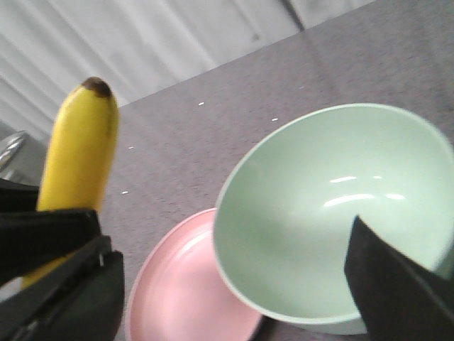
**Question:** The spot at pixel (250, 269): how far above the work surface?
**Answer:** 2.5 inches

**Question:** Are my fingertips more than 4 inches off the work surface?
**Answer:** yes

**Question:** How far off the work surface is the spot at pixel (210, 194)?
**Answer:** 0.0 inches

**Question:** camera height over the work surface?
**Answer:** 11.9 inches

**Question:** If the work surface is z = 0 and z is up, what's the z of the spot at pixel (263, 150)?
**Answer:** 3.7 inches

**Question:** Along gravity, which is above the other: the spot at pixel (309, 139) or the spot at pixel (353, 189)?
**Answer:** the spot at pixel (309, 139)

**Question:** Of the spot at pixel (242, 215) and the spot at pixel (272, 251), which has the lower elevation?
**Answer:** the spot at pixel (272, 251)

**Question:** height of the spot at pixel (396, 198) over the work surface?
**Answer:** 0.7 inches

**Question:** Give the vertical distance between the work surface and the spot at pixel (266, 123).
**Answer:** 0.0 inches

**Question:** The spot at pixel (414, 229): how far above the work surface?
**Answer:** 0.8 inches

